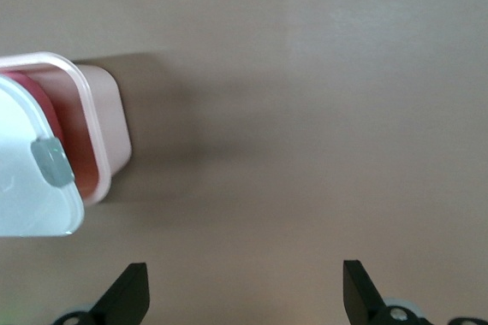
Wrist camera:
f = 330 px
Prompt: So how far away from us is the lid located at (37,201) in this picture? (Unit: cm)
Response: Approx. 44.4cm

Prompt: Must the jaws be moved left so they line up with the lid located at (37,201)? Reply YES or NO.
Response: YES

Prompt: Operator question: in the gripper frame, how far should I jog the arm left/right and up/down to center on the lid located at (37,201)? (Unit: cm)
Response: 29.9cm to the left / 4.7cm down

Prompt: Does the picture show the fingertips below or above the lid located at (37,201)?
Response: Below

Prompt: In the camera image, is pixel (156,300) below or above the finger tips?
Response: Below

